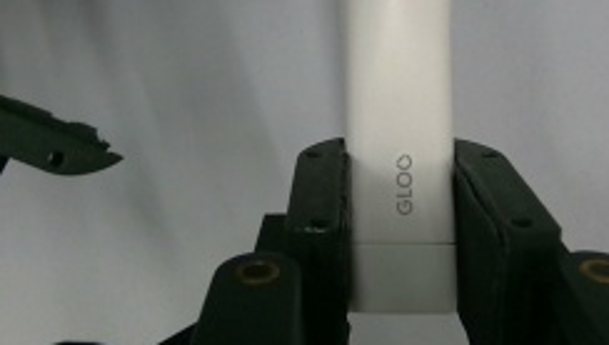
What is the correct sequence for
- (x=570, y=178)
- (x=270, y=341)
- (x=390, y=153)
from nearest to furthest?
(x=270, y=341)
(x=390, y=153)
(x=570, y=178)

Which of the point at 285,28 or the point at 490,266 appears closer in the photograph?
the point at 490,266

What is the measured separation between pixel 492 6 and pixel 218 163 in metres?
0.09

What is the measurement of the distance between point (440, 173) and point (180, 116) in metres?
0.09

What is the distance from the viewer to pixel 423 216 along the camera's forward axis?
81 millimetres

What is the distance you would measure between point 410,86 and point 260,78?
7.4 centimetres

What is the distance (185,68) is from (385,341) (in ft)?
0.30

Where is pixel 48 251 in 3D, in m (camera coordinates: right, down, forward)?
(-0.069, 0.021, 0.154)

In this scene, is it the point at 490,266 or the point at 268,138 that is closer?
the point at 490,266

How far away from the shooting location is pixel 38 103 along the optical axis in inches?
6.46

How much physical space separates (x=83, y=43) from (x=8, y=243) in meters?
0.06

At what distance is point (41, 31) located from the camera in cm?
16.9

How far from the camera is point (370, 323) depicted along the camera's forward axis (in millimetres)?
131

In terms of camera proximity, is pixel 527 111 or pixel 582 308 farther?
pixel 527 111

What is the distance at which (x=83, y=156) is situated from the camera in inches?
4.16

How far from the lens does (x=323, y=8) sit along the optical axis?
15.0 cm

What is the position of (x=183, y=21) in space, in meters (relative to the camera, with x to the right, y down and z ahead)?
(-0.035, -0.044, 0.159)

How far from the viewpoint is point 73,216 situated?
0.15 m

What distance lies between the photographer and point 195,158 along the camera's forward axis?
0.15 m

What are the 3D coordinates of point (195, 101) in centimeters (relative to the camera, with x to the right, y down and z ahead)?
(-3.0, -2.0, 15.3)

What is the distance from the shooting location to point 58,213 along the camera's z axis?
0.509ft

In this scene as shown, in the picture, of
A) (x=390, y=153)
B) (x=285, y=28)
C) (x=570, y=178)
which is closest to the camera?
(x=390, y=153)

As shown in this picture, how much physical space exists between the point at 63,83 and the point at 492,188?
133 mm
